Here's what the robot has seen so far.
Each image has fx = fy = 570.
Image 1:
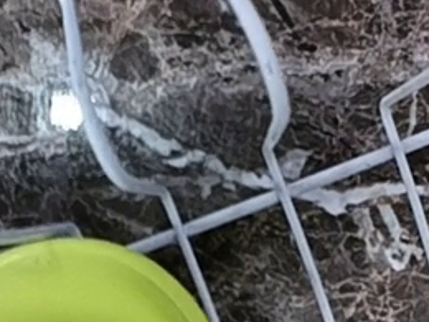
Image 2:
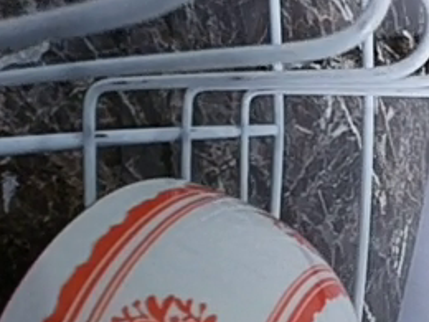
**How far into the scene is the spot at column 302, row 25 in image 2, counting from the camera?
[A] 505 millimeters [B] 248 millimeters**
[B] 248 millimeters

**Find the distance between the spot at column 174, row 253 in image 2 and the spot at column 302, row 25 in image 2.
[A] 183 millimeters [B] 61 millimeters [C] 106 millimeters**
[A] 183 millimeters

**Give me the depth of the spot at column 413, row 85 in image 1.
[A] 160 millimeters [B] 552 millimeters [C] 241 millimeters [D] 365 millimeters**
[A] 160 millimeters

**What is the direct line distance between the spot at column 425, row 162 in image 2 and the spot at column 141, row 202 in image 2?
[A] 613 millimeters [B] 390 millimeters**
[B] 390 millimeters

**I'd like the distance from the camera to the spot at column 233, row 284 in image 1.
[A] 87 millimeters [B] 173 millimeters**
[B] 173 millimeters

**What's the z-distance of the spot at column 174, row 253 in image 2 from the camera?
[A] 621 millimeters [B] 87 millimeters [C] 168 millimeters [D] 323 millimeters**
[B] 87 millimeters

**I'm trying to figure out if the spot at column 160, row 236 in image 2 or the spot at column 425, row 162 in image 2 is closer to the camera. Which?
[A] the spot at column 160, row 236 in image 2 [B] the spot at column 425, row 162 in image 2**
[A] the spot at column 160, row 236 in image 2

